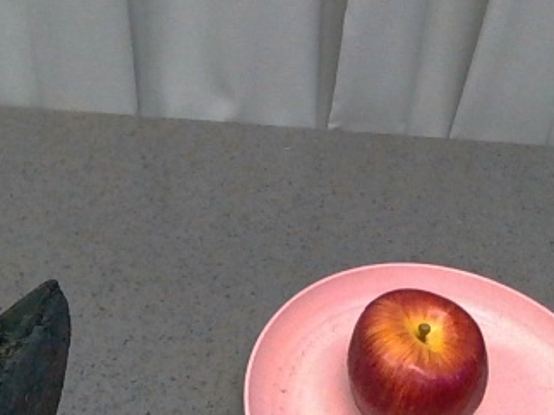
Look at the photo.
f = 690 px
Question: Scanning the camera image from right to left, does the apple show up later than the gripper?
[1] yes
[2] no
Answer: [2]

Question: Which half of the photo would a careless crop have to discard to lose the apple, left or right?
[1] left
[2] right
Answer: [2]

